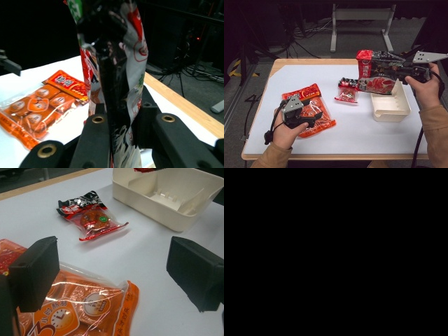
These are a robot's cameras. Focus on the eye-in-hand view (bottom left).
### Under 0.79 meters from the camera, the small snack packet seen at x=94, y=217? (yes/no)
Yes

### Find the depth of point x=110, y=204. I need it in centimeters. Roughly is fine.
40

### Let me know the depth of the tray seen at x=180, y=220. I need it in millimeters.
321

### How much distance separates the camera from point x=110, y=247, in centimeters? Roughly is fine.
30

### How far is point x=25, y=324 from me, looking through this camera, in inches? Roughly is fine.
7

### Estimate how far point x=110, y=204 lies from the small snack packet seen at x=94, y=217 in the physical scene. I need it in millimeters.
102

